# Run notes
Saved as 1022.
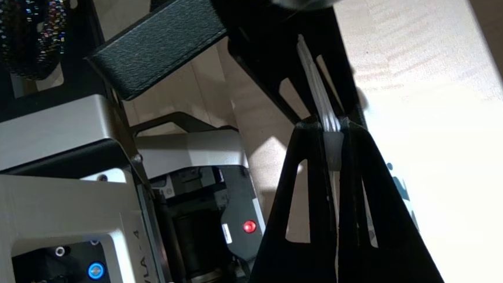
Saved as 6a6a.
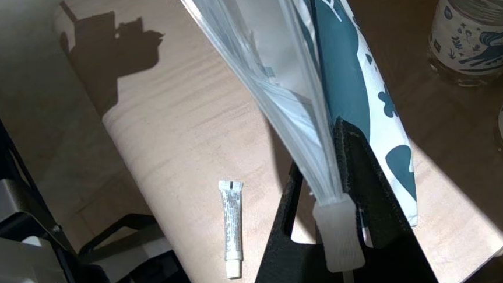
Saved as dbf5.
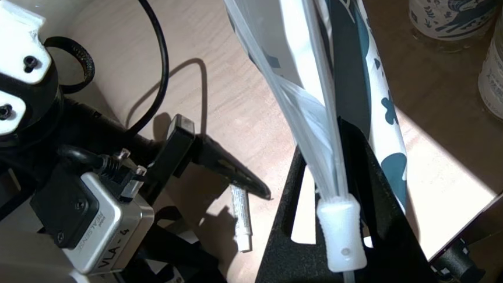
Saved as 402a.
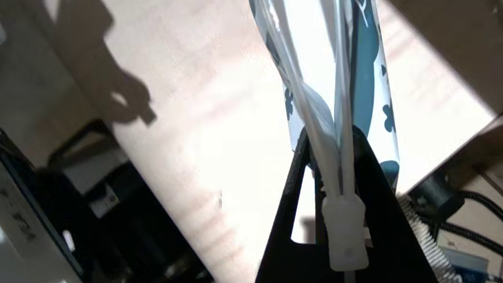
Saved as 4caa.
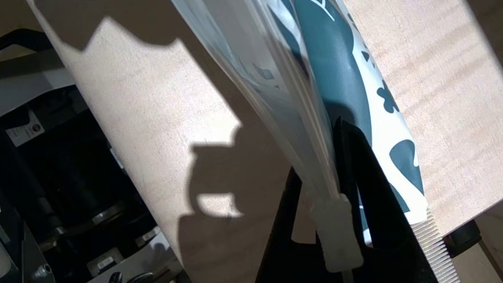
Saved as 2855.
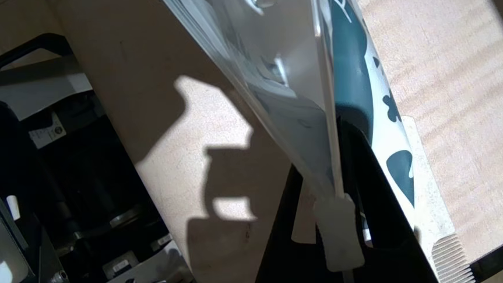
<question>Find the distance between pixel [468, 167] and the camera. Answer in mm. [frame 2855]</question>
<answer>180 mm.</answer>
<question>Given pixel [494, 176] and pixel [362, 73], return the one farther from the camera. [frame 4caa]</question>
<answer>Pixel [494, 176].</answer>
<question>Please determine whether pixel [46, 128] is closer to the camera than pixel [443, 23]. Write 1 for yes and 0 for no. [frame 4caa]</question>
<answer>0</answer>
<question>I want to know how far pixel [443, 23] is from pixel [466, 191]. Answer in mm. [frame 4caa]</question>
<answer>93 mm.</answer>
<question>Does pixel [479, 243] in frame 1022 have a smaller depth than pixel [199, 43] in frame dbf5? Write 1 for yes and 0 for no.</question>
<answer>1</answer>
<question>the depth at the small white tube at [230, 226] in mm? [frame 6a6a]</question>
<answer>293 mm.</answer>
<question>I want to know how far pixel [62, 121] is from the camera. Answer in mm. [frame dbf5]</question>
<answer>227 mm.</answer>
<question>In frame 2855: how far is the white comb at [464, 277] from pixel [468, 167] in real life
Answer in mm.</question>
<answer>56 mm.</answer>
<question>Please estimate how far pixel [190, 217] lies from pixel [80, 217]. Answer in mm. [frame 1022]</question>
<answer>570 mm.</answer>
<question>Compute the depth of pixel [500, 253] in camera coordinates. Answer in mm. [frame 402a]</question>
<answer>834 mm.</answer>
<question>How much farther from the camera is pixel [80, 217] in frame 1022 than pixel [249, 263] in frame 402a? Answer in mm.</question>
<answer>78 mm.</answer>
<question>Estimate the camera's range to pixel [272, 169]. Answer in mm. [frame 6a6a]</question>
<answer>309 mm.</answer>
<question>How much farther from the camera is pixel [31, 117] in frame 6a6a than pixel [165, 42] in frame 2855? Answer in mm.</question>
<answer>1292 mm.</answer>
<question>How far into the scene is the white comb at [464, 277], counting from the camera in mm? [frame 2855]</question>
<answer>178 mm.</answer>
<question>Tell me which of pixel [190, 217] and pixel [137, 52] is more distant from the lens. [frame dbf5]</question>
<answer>Pixel [137, 52].</answer>
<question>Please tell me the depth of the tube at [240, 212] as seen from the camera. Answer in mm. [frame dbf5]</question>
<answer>323 mm.</answer>
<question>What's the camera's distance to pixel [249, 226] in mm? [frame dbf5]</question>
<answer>319 mm.</answer>
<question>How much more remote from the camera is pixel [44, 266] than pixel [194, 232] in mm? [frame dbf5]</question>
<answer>58 mm.</answer>
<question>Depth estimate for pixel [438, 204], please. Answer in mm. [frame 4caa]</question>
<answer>193 mm.</answer>
